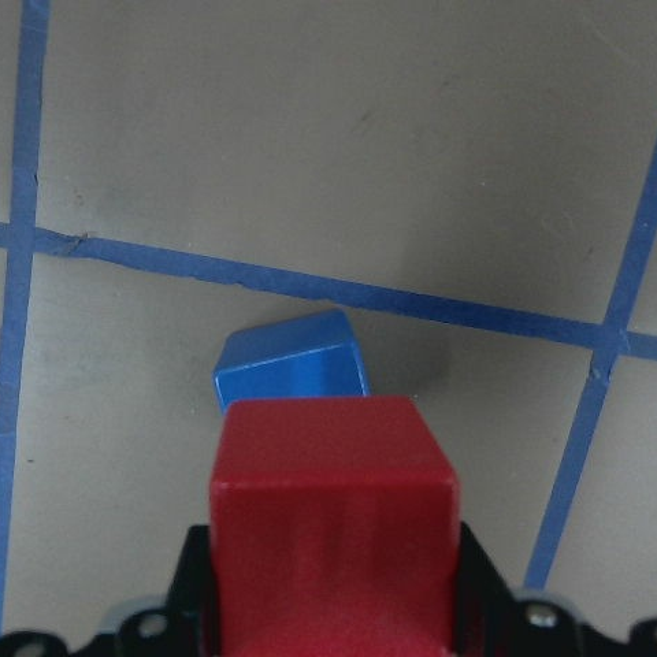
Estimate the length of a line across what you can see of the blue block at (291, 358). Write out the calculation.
Actual size ≈ 4.9 cm
Endpoints: (213, 368), (360, 350)
Size in pixels = √((360 − 213)² + (368 − 350)²) = 148 px
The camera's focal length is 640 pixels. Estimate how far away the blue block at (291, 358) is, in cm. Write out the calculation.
Depth = focal length × actual size ÷ size in pixels = 640 × 4.9 ÷ 148 = 21.2 cm
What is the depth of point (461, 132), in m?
0.236
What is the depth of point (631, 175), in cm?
23.9
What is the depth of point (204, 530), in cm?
15.3
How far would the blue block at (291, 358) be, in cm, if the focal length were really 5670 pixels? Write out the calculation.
Depth = focal length × actual size ÷ size in pixels = 5670 × 4.9 ÷ 148 = 187.7 cm
